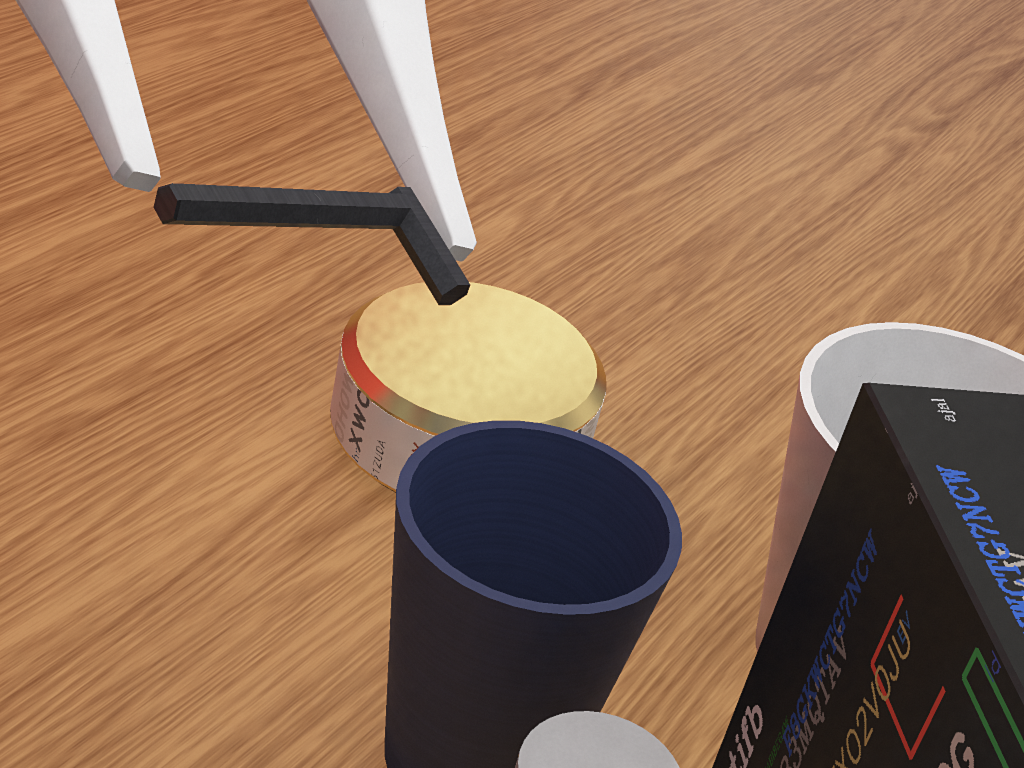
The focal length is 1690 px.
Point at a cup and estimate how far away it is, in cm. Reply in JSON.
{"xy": [527, 545], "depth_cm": 43.5}
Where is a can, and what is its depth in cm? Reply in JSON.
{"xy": [456, 372], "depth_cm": 52.0}
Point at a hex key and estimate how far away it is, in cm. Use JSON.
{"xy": [322, 214], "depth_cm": 25.6}
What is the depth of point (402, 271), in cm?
62.5
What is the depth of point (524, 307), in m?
0.557
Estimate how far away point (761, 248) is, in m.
0.692
